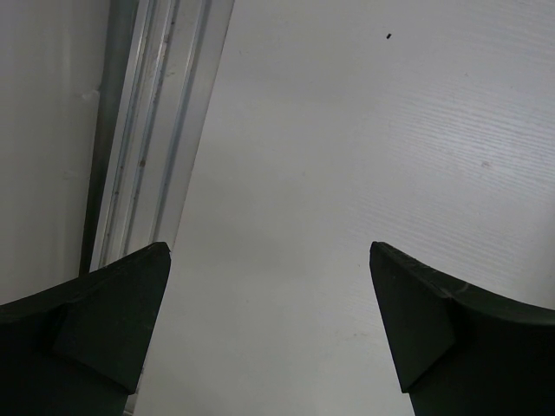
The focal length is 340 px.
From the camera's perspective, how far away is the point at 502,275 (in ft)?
0.988

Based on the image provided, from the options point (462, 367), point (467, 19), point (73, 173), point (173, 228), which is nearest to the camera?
point (462, 367)

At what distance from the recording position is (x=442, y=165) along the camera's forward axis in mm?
291

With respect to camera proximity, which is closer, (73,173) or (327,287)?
(327,287)

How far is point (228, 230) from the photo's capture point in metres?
0.330

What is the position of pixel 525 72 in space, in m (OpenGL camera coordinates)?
(0.197, 0.112, -0.268)

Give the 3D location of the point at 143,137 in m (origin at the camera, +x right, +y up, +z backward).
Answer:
(-0.138, 0.076, -0.342)

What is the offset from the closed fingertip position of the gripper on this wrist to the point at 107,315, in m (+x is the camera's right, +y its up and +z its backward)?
(-0.045, -0.014, 0.051)

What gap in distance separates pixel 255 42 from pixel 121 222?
9.10 inches

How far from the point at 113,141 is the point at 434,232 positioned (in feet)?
1.107

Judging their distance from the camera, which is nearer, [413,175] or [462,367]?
[462,367]

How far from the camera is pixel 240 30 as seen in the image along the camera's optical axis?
293 mm

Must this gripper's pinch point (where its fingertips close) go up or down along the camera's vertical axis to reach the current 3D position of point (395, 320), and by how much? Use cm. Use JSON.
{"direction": "down", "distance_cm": 2.1}

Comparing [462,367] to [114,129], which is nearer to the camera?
[462,367]

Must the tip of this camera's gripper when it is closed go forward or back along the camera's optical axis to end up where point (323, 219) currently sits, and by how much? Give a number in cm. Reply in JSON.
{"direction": "forward", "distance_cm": 16.5}

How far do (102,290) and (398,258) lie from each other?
0.095m

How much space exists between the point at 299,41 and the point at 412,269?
24.6cm

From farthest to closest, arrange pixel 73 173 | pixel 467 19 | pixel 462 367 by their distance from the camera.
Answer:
pixel 73 173, pixel 467 19, pixel 462 367

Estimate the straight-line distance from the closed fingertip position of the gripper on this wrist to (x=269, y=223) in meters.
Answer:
0.174

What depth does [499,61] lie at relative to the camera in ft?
0.884

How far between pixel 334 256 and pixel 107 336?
244 millimetres

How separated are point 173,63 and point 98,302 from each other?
28.4 centimetres

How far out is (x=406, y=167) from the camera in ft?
0.969

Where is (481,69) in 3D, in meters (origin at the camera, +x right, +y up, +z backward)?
(0.164, 0.116, -0.272)

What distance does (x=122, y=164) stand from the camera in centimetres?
35.9

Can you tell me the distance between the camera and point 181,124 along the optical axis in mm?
326

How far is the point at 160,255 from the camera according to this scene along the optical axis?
0.142 m
